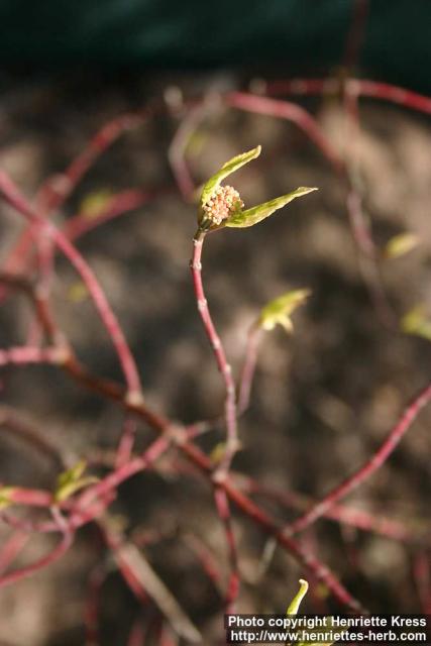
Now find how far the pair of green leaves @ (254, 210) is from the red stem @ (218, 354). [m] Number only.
0.07
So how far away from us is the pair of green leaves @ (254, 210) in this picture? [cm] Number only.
25
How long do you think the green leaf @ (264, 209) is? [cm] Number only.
2
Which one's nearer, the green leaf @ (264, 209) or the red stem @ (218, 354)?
green leaf
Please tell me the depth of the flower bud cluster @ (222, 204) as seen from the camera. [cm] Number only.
25
